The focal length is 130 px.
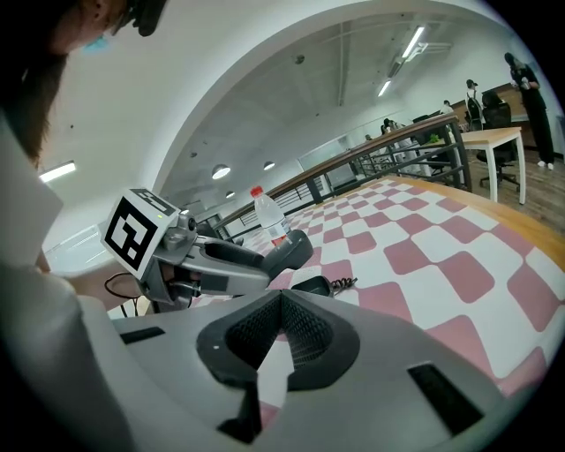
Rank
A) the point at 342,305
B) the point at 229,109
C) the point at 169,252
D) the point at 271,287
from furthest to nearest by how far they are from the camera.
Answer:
the point at 229,109 → the point at 271,287 → the point at 169,252 → the point at 342,305

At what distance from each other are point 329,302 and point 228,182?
5940 millimetres

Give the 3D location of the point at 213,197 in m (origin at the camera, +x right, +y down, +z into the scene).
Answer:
(-2.955, -1.186, 5.303)

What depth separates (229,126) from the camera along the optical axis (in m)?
3.030

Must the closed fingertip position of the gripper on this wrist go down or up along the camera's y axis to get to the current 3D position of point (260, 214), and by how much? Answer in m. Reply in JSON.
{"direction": "up", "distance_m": 0.078}

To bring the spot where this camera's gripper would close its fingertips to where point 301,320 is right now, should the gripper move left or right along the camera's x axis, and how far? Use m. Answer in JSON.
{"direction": "right", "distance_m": 0.020}

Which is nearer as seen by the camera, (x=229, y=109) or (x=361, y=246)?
(x=361, y=246)

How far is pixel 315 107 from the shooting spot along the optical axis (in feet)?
11.658

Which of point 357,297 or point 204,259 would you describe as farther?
point 357,297

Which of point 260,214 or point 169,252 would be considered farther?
point 260,214

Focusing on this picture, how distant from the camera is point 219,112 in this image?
2414 millimetres

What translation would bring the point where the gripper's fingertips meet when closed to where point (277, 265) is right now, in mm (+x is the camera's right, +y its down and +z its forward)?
(2, -4, 50)

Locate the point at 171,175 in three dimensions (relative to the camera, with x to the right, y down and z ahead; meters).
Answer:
(-3.493, -1.575, 3.369)

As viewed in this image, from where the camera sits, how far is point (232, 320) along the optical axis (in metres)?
0.061

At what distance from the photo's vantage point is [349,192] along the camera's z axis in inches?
29.49

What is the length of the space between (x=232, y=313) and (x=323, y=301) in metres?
0.058

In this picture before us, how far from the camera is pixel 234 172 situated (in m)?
5.045

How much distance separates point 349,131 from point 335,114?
814mm

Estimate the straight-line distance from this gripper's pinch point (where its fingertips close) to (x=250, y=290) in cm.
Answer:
4.5

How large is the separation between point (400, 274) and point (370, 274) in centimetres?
5.0

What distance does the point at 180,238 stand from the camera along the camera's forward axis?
127 mm

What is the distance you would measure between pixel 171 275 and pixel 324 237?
38.9cm

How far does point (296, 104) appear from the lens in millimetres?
3188

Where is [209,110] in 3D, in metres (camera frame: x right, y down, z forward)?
(-0.787, -1.244, 1.079)

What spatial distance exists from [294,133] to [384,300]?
5.696 meters

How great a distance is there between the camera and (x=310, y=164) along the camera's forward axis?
5.344 metres

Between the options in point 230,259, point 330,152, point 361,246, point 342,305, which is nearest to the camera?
point 342,305
